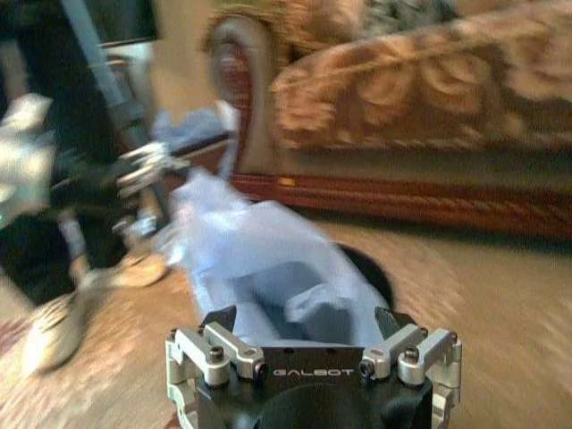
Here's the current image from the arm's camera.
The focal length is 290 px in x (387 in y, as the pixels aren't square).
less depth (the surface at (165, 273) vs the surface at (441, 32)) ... surface at (441, 32)
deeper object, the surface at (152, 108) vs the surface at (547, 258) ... surface at (152, 108)
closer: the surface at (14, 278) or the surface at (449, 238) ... surface at (14, 278)
